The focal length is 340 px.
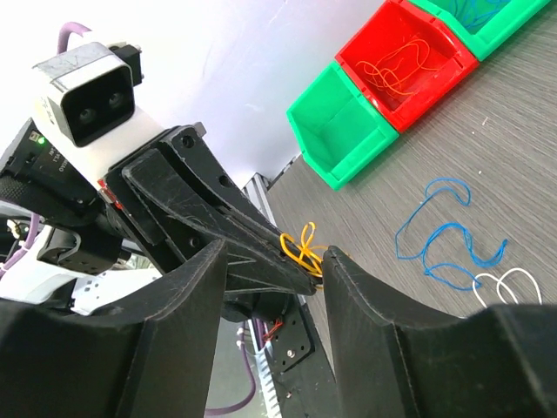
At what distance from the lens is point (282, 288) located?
0.653 ft

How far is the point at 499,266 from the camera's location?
0.331m

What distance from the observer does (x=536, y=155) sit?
1.127ft

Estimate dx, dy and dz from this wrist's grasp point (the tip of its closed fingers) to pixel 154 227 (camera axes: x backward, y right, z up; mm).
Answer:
(-52, -71, 7)

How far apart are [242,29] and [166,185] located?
0.467 m

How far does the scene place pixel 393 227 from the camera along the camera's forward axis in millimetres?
439

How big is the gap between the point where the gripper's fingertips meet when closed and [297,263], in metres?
0.043

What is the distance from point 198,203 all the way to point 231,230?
0.95 inches

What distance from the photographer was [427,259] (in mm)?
389

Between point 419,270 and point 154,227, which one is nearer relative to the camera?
point 154,227

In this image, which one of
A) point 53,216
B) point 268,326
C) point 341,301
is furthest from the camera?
point 268,326

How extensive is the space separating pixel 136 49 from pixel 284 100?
49.7cm

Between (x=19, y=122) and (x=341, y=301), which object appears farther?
(x=19, y=122)

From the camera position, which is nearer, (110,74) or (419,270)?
(110,74)

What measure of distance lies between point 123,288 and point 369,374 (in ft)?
1.519

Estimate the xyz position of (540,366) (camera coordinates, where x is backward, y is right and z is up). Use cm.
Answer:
(-3.1, 2.4, -1.5)

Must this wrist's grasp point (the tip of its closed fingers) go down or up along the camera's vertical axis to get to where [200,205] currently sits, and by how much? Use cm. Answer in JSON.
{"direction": "up", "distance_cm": 1.9}

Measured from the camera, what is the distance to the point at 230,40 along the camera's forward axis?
56.7cm

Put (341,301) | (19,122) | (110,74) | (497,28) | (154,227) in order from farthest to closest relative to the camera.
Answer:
1. (19,122)
2. (497,28)
3. (154,227)
4. (110,74)
5. (341,301)

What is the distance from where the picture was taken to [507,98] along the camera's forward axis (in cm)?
38.8

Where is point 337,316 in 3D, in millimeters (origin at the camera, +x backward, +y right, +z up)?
(-110, 19, -35)

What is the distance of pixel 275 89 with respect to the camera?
2.099 ft

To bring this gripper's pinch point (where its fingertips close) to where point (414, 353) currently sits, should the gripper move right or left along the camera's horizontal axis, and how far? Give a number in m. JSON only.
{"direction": "right", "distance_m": 0.023}

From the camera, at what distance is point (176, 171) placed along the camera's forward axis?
0.665 feet

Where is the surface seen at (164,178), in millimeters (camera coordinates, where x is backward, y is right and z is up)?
(-190, -64, 17)

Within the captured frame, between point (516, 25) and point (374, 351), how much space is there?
0.463 metres

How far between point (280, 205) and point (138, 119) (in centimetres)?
45.1
